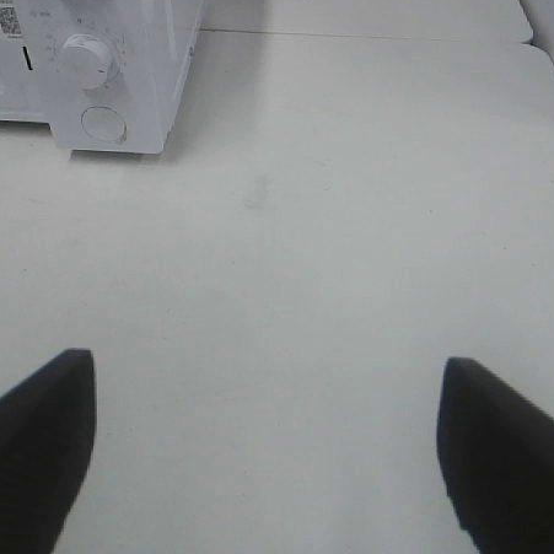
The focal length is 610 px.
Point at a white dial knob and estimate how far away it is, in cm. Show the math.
Pixel: (86, 59)
Edge pixels: (74, 82), (102, 40)
Size in pixels = √((102 - 74)² + (82 - 40)²) = 50 px
True size ≈ 3.8 cm
Depth = focal length × true size / size in pixels = 610 × 3.8 / 50 = 46.4 cm
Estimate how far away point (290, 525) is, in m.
0.34
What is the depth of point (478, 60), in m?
0.66
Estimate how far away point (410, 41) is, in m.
0.69
